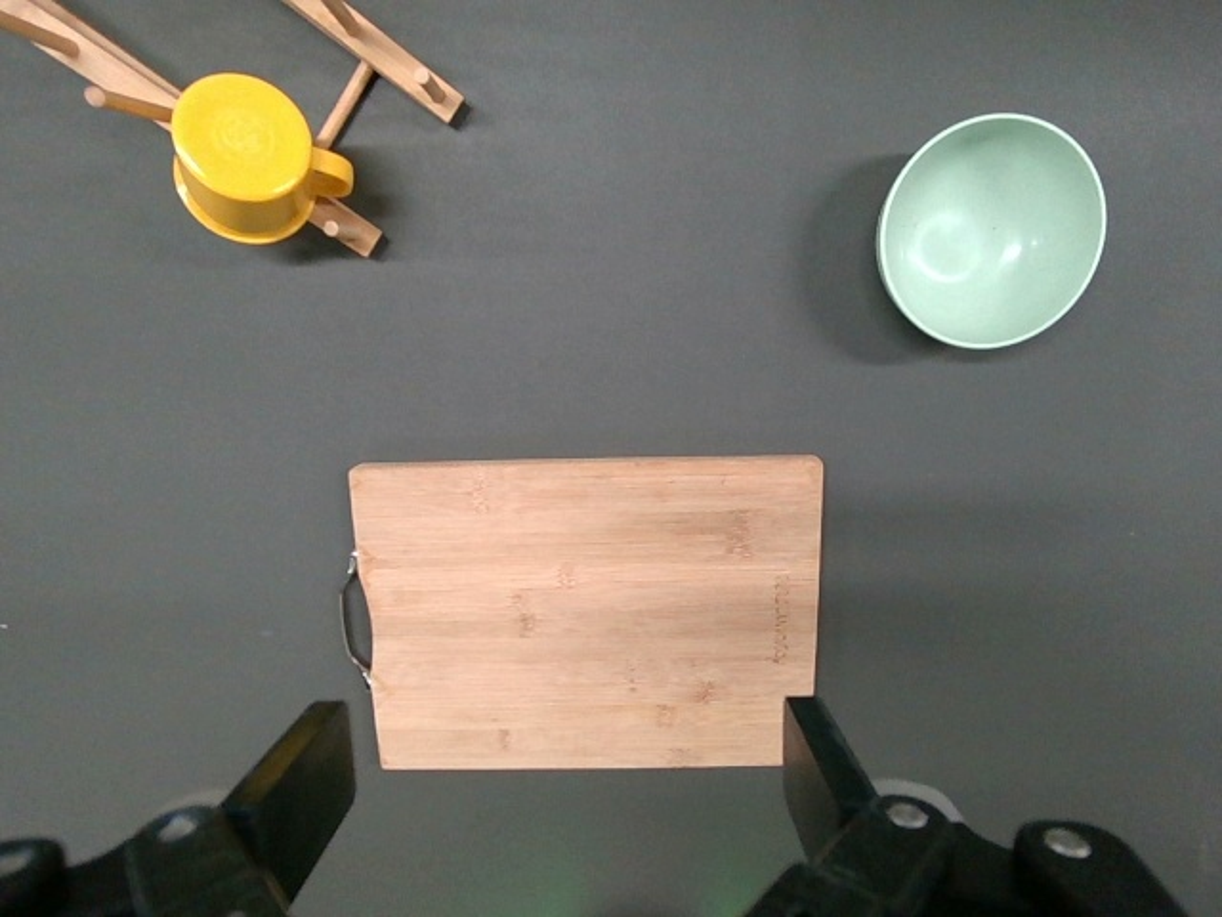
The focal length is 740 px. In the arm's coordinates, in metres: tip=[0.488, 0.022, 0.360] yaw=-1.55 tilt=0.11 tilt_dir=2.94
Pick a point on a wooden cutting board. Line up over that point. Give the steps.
Wooden cutting board: pixel (600, 612)
Going straight down, the gripper lands at: (613, 458)
Gap right in the image ~ -0.011 m
Gap up in the image ~ -0.113 m
Image right, in the arm's axes = (cos(yaw), sin(yaw)) = (cos(-1.55), sin(-1.55)) = (0.021, -1.000)
Image up, in the arm's axes = (-sin(yaw), cos(yaw)) = (1.000, 0.021)
Move = gap right * image right + gap up * image up = -0.011 * (0.021, -1.000) + (-0.113) * (1.000, 0.021) = (-0.113, 0.009) m
Goal = tip + move = (0.488, 0.022) + (-0.113, 0.009) = (0.375, 0.031) m
Distance to move = sqrt((-0.113)**2 + 0.009**2) = 0.113 m
Lined up to begin with (within 0.02 m)? 0.113 >= 0.02, so no
